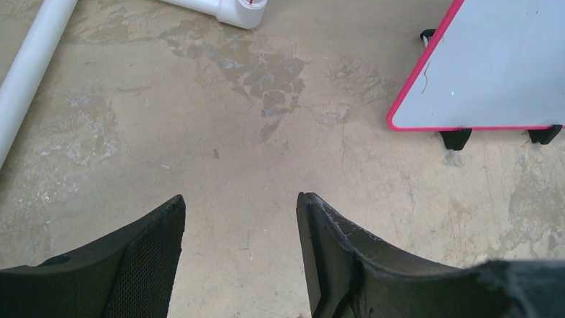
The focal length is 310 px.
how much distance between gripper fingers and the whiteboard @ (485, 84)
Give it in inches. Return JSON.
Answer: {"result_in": 12.4}
